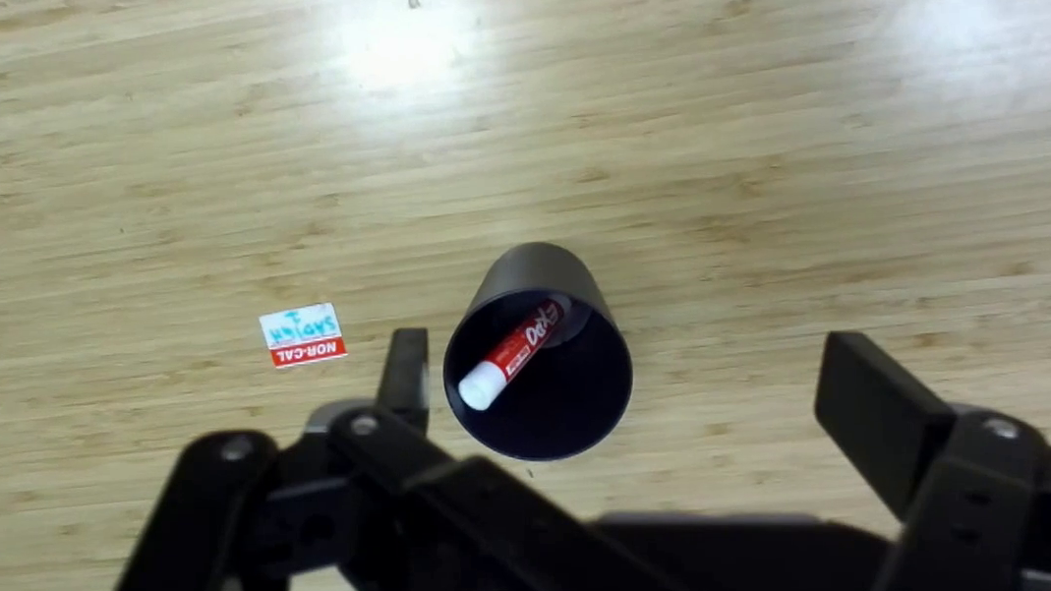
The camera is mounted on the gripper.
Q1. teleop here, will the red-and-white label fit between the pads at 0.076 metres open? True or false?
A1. true

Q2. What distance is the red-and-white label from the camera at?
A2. 0.470 metres

